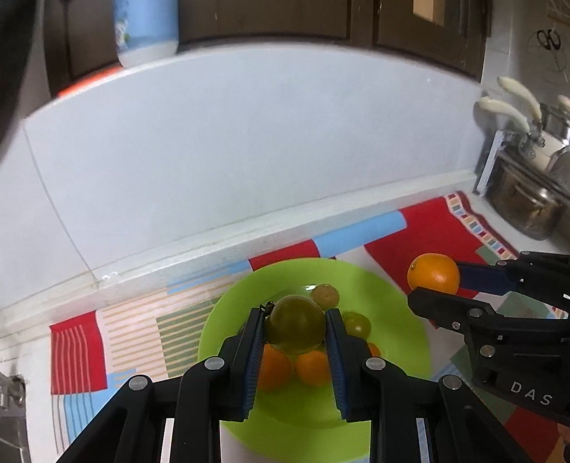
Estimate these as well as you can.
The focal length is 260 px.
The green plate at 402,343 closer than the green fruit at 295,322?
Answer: No.
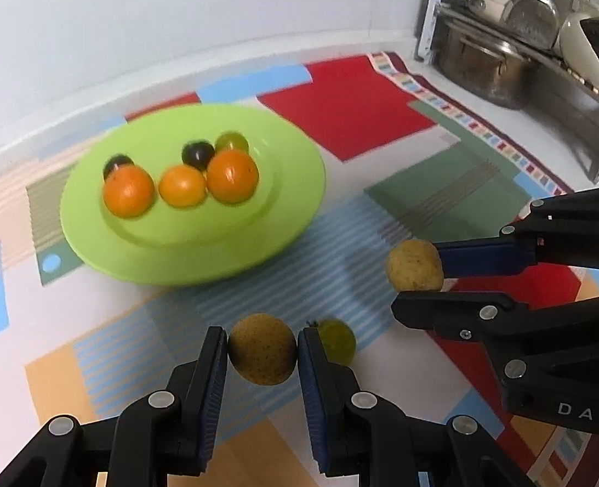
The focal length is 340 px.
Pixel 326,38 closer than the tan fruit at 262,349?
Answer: No.
